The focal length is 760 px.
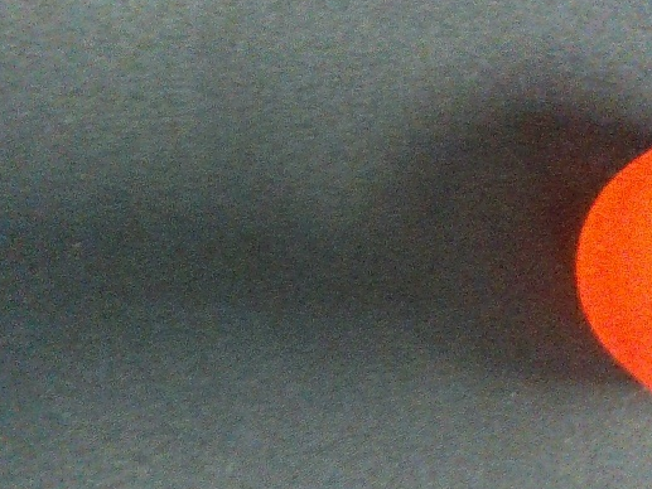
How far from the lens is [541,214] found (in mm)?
180

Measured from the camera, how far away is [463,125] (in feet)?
0.593

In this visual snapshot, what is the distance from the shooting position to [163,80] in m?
0.181

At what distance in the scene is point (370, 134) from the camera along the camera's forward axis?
0.594ft

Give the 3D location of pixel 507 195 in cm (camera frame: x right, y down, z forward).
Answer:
(4.3, -1.1, 18.0)

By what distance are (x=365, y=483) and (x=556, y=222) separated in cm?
7.6

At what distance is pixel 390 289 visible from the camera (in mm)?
181

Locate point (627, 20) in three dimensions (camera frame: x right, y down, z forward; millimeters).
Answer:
(70, -52, 180)

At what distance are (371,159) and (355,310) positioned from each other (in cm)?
3.6

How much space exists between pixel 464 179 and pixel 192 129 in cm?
6.5

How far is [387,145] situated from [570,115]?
0.043 m

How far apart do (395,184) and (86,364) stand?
0.084 meters

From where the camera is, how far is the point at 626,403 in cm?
18.0

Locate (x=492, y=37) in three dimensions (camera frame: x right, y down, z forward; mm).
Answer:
(39, -49, 181)

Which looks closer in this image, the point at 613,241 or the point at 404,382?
the point at 613,241

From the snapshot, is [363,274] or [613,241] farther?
[363,274]

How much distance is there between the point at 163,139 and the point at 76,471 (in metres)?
0.081

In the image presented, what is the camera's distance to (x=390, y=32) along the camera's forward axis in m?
0.181

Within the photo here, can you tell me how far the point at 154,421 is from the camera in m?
0.181

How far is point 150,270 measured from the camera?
18.1 cm
